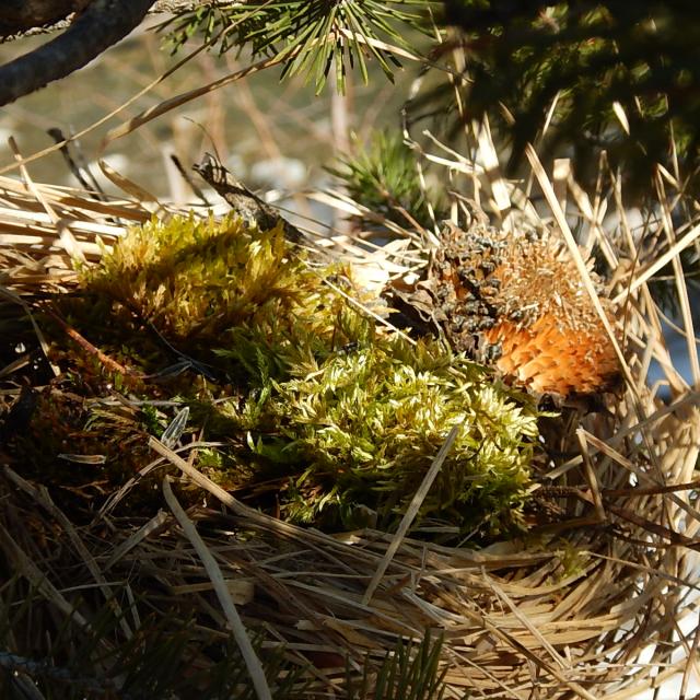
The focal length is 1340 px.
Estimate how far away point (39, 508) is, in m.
0.335
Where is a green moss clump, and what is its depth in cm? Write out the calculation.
Location: (293, 383)
Edge pixels: (83, 291), (525, 488)
Apparent span = √((525 − 83)² + (488 − 291)²) = 484 px
Actual span ≈ 13.0 cm
Distance = focal length × actual span / apparent span = 1340 × 13.0 / 484 = 36.0 cm
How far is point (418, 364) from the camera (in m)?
0.367
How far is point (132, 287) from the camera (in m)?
0.374
